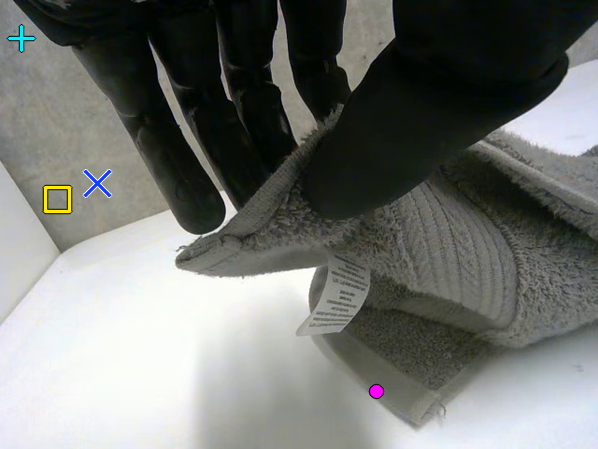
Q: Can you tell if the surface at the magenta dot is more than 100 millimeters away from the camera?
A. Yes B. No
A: A.
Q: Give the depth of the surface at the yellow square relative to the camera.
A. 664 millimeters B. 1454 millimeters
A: A.
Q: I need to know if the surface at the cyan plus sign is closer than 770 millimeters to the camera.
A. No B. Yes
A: B.
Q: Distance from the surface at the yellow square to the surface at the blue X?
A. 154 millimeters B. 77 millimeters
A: B.
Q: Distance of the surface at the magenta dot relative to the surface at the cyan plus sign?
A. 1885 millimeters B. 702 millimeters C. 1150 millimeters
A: B.
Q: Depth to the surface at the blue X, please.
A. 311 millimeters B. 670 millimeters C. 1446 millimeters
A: B.
